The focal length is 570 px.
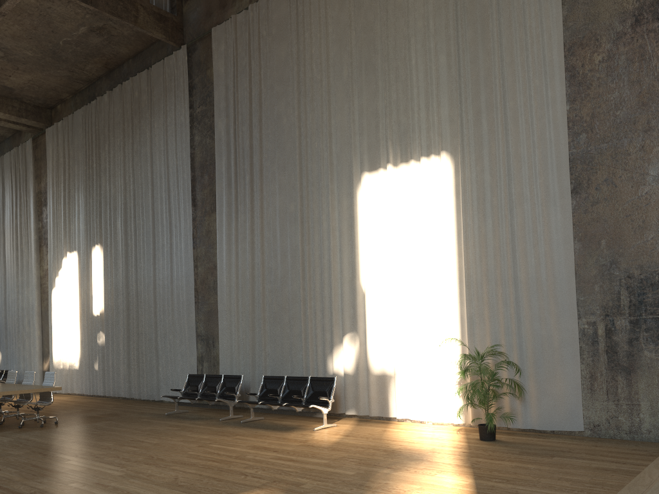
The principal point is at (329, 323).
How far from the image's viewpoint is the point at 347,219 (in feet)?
34.2

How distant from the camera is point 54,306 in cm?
1813

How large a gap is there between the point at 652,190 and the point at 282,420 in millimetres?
6888

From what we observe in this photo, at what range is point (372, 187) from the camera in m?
10.0

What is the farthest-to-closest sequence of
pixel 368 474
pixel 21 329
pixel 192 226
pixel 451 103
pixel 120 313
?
pixel 21 329 > pixel 120 313 > pixel 192 226 > pixel 451 103 > pixel 368 474

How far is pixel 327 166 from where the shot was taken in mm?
10643

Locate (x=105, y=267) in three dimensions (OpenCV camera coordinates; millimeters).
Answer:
(-6350, -1573, 16012)

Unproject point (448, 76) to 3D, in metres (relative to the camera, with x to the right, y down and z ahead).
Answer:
(1.91, -3.97, 9.10)

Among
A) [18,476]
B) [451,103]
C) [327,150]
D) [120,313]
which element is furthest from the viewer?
[120,313]

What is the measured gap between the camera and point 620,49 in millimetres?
7593

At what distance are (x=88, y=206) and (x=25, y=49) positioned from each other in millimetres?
4267

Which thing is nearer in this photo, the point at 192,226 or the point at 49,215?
the point at 192,226

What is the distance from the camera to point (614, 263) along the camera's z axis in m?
7.64

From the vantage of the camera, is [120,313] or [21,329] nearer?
[120,313]

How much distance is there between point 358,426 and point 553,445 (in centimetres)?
325

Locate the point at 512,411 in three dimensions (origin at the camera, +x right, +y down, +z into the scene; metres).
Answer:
(2.71, 1.31, 8.37)

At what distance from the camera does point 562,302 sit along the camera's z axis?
7928 millimetres

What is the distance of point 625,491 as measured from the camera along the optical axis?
4.56 metres

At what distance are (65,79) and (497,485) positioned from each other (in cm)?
1696

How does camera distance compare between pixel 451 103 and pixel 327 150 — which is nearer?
pixel 451 103

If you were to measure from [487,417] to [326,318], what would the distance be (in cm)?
403

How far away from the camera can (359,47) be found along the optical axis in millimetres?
10199

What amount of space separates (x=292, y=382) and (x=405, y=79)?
560cm
